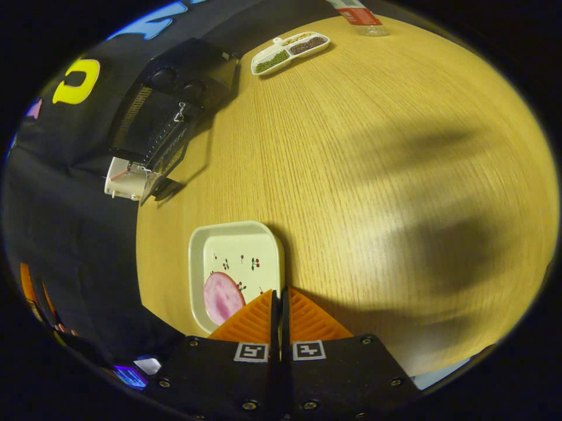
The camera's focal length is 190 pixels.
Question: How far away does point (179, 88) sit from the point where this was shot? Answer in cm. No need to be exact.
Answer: approximately 20 centimetres

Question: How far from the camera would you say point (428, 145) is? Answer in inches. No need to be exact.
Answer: approximately 4 inches

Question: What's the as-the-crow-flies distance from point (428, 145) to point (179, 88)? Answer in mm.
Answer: approximately 332 millimetres

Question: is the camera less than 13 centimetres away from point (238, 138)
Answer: no

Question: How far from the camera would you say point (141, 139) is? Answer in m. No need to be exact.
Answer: approximately 0.32 metres

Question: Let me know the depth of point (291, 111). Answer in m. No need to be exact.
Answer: approximately 0.18 metres

